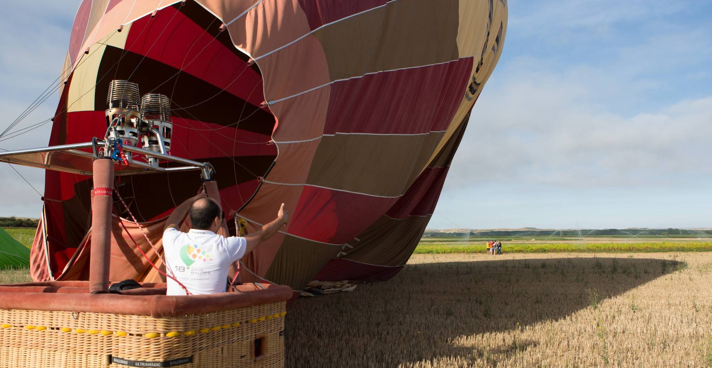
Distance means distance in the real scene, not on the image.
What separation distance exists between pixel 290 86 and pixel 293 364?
84.4 inches

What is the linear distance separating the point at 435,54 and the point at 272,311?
3912mm

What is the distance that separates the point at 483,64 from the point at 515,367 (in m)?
5.21

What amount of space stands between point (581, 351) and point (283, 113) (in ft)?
9.89

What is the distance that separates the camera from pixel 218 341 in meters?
2.55

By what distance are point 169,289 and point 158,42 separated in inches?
173

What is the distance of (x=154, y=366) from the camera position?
2.29 meters

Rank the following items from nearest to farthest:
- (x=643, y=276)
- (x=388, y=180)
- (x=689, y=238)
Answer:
(x=388, y=180), (x=643, y=276), (x=689, y=238)

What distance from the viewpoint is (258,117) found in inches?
314

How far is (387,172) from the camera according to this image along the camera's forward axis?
564 cm

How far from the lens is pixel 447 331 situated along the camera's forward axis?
197 inches

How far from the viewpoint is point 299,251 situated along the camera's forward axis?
4.98 meters

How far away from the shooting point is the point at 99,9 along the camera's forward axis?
5.53m

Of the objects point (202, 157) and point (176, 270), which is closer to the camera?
point (176, 270)

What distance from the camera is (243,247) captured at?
9.11 feet

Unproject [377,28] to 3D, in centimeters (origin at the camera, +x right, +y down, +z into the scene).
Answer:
(20, -149, 509)

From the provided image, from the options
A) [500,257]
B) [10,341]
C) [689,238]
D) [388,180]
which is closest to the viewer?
[10,341]

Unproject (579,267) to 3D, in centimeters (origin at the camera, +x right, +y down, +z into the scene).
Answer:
(517, 192, 1232)

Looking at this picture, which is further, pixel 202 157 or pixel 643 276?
pixel 643 276

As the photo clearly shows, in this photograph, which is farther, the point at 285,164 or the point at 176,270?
the point at 285,164

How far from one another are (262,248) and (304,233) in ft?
1.56

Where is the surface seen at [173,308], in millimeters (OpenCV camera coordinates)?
(-791, 538, 2298)

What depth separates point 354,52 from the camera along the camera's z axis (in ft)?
15.9
